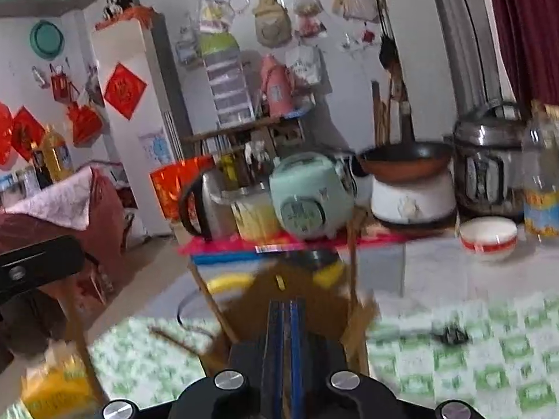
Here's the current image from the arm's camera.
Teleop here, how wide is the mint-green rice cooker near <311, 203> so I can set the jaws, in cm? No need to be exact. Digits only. 19
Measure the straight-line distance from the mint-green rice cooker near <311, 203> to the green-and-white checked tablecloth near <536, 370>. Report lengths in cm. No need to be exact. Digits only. 64
